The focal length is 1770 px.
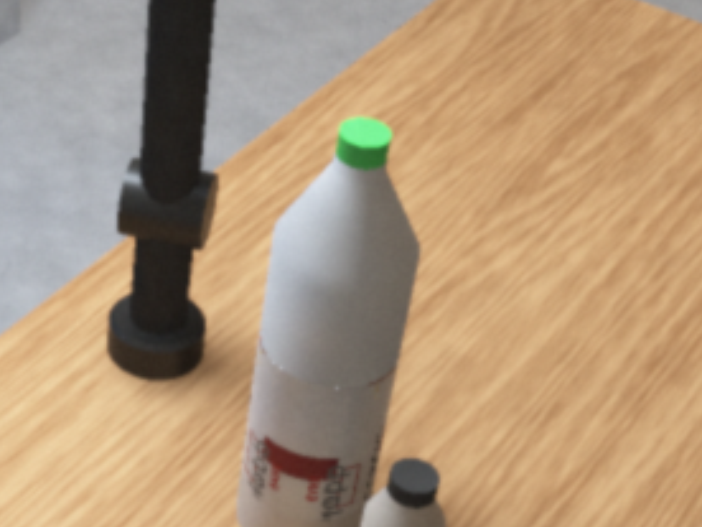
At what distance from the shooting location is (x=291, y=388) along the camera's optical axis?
1085mm

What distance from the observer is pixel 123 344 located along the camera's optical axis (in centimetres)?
127.4

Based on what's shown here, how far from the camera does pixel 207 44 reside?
1129mm

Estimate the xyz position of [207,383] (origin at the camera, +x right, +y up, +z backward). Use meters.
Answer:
(-0.105, -0.088, -1.297)

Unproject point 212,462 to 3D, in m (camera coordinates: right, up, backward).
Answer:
(-0.096, -0.138, -1.232)

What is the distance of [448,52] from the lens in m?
1.722

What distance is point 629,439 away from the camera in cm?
131.5

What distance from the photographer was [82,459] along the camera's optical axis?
1215 mm

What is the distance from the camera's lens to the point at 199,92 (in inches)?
45.31

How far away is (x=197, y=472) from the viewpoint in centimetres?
122.2

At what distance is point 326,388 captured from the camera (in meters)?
1.077
